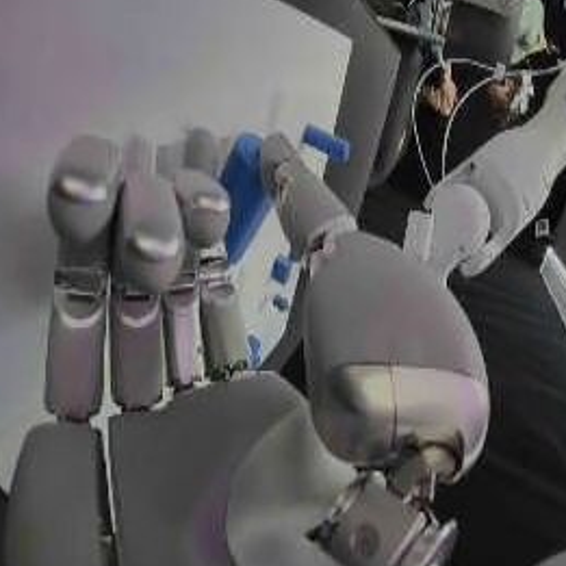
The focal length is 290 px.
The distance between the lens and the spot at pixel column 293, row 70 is 18.8 cm.
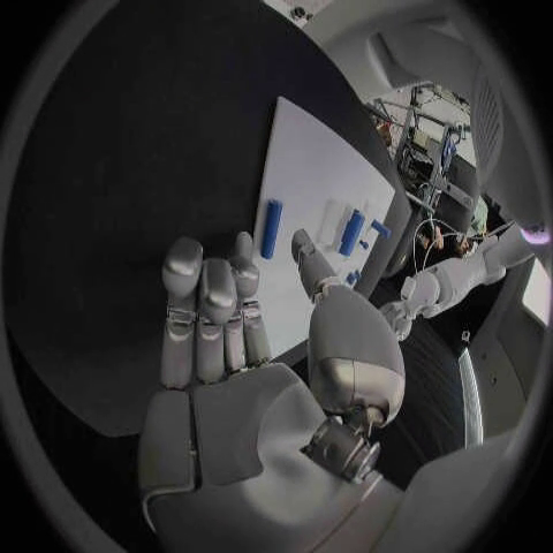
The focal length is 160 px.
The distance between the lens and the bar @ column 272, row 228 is 15.2 cm.
